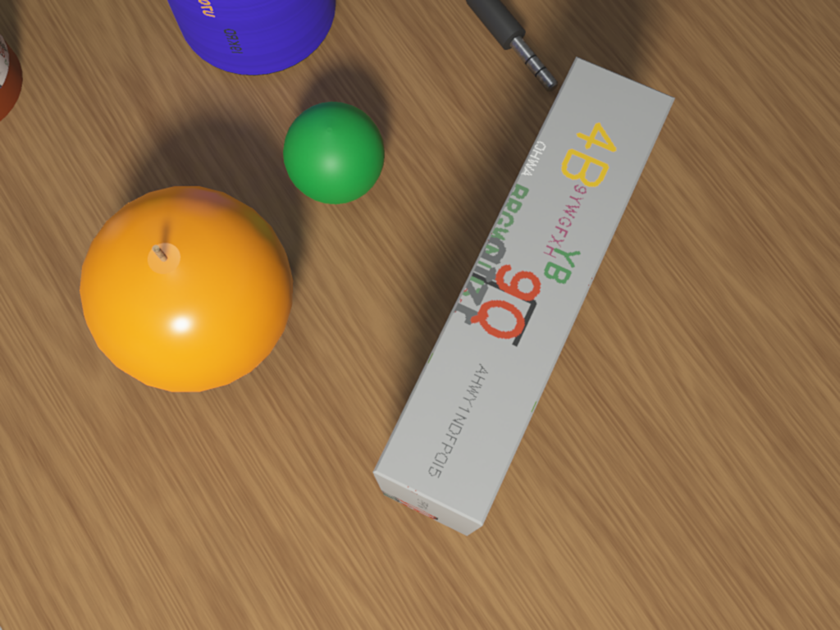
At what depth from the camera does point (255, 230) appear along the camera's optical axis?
0.33 metres

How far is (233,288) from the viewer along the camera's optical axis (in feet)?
1.05

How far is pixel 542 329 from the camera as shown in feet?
0.95

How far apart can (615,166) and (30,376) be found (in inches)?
9.93

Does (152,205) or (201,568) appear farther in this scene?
(201,568)

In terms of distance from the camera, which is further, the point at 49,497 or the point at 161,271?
the point at 49,497

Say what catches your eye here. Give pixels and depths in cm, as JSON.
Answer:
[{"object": "box", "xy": [521, 299], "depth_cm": 29.2}]

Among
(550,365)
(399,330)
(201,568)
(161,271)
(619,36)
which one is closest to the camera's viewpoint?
(550,365)

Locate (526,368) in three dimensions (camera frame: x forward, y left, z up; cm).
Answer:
(28.6, -3.4, -1.7)

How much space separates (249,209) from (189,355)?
0.06 meters

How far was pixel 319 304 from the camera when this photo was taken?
0.39 m

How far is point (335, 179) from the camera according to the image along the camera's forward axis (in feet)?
1.20

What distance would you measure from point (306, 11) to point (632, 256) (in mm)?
175

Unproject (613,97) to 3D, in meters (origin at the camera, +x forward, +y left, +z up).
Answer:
(0.311, -0.066, 0.075)

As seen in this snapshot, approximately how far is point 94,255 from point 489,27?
206mm

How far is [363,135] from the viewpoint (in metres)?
0.37

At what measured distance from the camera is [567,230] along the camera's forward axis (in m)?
0.30

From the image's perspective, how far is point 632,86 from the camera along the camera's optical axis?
0.31 m
